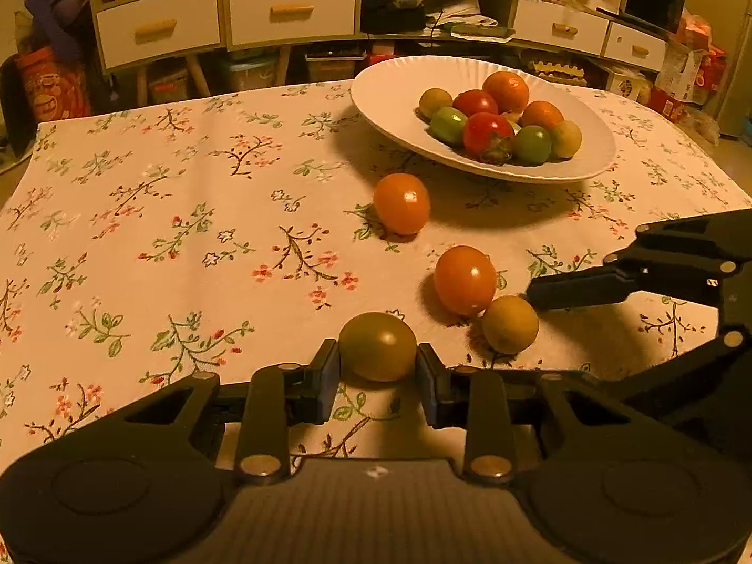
Would you mind estimating how wide the orange tomato at (465, 275) is? Reply in plain English. Maybe 3.0 centimeters.
From where the camera stands, is the white plate at (387, 90) or the olive-green tomato at (378, 346) closer? Reply in plain English. Pretty sure it's the olive-green tomato.
How far does the orange tomato at (465, 275) lie from the point of view of this shot? Reply in plain English. 17.5 centimeters, roughly.
